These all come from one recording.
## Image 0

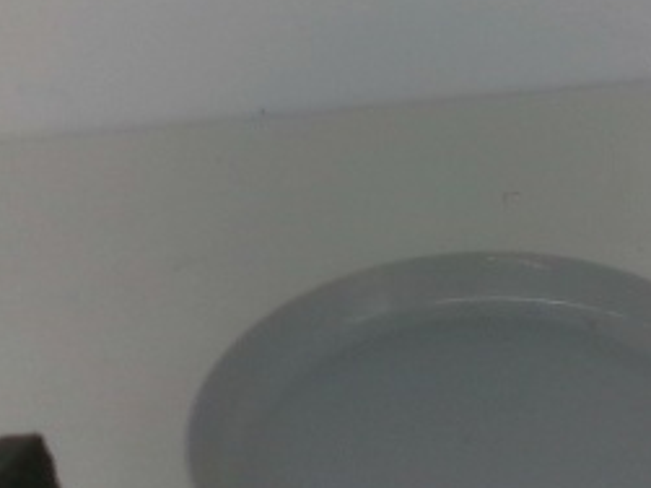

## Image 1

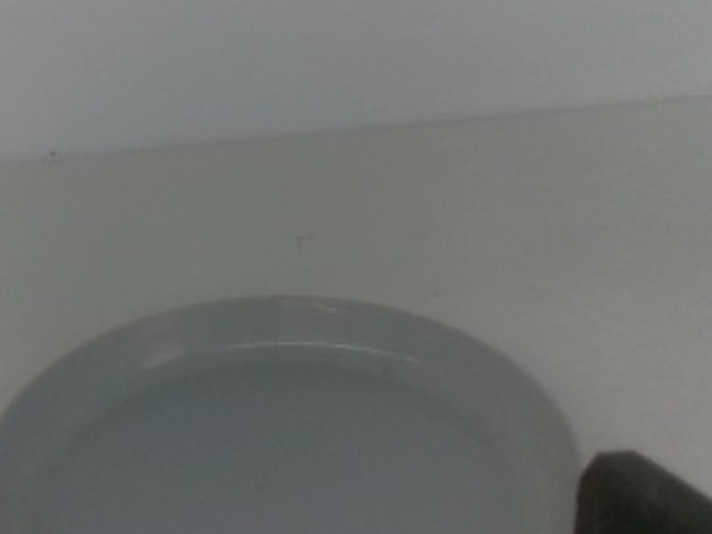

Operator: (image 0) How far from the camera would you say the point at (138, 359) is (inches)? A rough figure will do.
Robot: Close to 18 in.
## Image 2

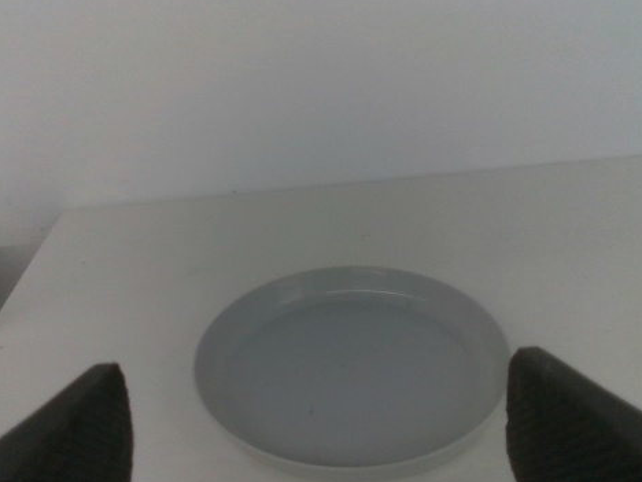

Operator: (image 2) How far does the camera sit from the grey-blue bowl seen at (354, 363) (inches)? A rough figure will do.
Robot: 15 in, roughly.
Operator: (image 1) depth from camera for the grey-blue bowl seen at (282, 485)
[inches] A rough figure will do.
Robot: Roughly 15 in.
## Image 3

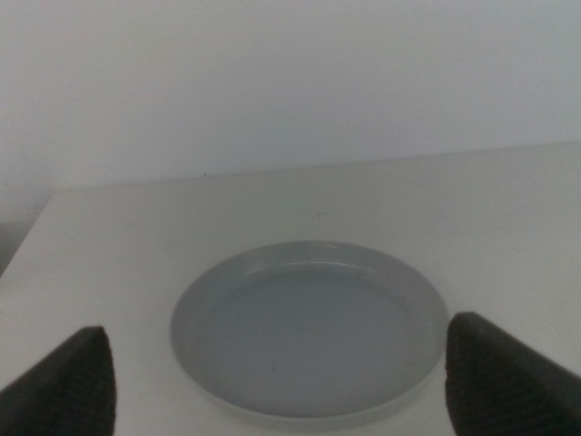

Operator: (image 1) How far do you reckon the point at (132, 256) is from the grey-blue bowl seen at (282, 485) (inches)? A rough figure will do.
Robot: About 7 in.
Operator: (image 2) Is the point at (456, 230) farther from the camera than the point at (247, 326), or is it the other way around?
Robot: That would be the point at (456, 230).
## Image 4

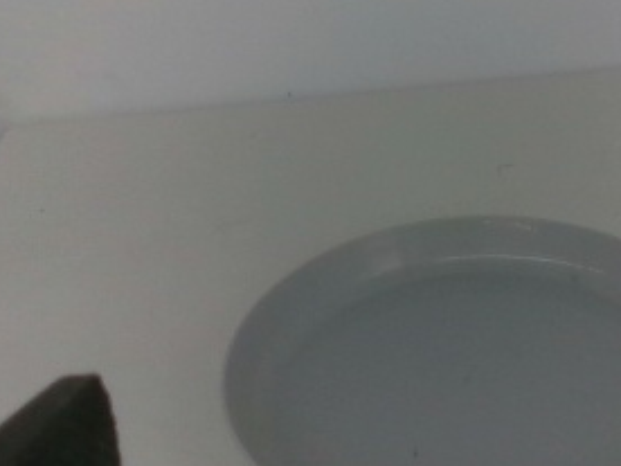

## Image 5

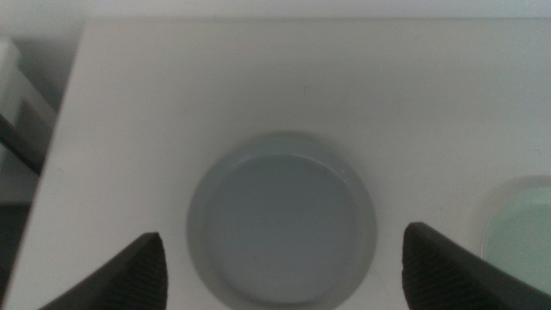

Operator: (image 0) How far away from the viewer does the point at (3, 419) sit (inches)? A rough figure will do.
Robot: Somewhere near 17 in.
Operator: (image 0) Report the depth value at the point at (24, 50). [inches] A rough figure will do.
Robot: The camera is 25 in from the point at (24, 50).
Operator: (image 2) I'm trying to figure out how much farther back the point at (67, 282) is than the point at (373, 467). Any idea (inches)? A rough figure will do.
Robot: That's about 8 in.
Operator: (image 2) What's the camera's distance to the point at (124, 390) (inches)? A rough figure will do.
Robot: Depth: 5 in.
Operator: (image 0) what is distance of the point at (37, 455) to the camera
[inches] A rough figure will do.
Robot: The point at (37, 455) sits about 4 in away.
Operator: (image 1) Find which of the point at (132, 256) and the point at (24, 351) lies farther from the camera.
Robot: It's the point at (132, 256).
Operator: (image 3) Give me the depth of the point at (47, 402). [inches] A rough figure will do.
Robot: It's about 3 in away.
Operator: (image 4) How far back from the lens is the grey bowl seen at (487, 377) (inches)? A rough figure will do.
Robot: About 15 in from the camera.
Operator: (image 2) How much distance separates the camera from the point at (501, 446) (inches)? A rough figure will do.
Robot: Somewhere near 13 in.
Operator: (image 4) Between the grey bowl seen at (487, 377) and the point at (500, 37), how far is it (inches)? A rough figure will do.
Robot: ~12 in
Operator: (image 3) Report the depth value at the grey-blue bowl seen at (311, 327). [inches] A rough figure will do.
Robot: That's 15 in.
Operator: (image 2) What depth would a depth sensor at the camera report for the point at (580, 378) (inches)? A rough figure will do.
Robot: Close to 4 in.
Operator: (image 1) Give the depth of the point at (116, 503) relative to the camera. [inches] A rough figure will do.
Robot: The camera is 15 in from the point at (116, 503).
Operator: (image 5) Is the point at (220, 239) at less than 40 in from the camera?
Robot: Yep
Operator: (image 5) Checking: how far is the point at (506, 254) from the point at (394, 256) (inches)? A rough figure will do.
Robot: It comes to 4 in.
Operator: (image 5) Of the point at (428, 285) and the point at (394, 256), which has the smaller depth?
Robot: The nearer one is the point at (428, 285).
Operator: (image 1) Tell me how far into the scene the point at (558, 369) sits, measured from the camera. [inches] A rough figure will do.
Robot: Around 18 in.
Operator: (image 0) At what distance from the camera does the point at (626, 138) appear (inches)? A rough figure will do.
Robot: Depth: 23 in.
